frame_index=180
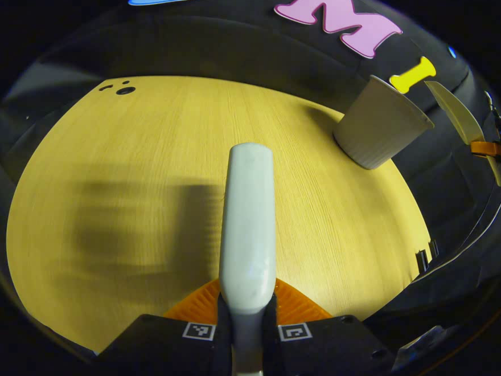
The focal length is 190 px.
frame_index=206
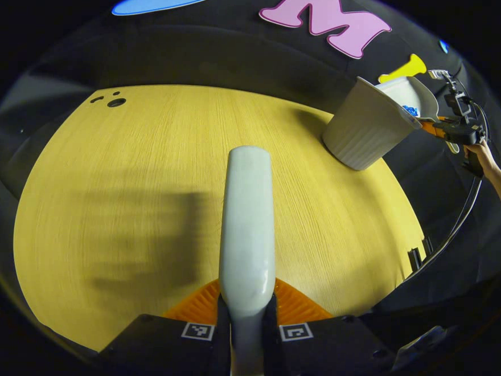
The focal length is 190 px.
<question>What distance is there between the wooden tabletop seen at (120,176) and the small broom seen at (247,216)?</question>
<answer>0.237 m.</answer>
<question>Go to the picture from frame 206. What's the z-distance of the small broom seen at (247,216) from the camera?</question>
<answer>0.119 m.</answer>
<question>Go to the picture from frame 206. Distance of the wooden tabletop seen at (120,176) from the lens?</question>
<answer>0.235 m.</answer>
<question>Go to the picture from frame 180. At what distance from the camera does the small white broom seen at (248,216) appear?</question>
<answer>0.120 m.</answer>
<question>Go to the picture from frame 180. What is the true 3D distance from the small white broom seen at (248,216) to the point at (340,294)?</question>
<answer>0.222 m.</answer>
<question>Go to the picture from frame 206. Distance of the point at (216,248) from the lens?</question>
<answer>0.224 m.</answer>
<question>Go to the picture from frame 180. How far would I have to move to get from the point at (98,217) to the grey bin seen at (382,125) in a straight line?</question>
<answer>0.546 m.</answer>
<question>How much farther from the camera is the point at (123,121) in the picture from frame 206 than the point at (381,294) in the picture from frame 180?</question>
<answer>0.080 m.</answer>
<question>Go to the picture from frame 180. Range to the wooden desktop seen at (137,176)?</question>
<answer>0.210 m.</answer>
